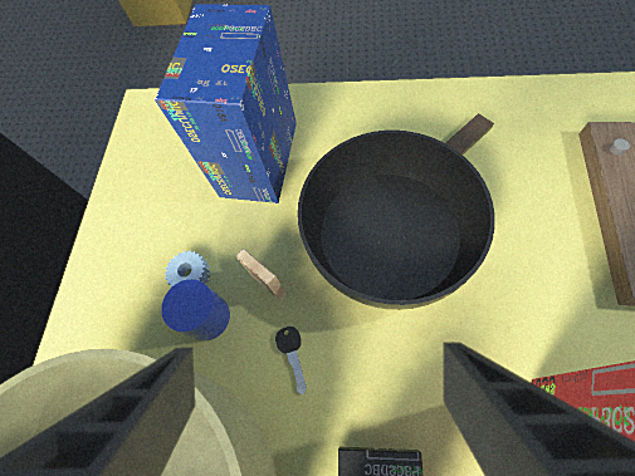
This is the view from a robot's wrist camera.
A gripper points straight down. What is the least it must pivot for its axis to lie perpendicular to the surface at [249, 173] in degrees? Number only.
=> 90
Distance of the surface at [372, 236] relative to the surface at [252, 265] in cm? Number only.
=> 11
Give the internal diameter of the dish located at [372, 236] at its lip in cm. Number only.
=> 13
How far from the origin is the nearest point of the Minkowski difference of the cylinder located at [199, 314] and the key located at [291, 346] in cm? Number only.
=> 4
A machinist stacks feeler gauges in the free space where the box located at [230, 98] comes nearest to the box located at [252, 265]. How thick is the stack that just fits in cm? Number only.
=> 6
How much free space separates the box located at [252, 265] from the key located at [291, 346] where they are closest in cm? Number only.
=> 2
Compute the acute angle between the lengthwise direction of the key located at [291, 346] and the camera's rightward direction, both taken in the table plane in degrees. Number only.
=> 73
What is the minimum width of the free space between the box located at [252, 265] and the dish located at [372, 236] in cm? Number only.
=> 3
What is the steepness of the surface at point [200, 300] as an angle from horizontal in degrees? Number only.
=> 0
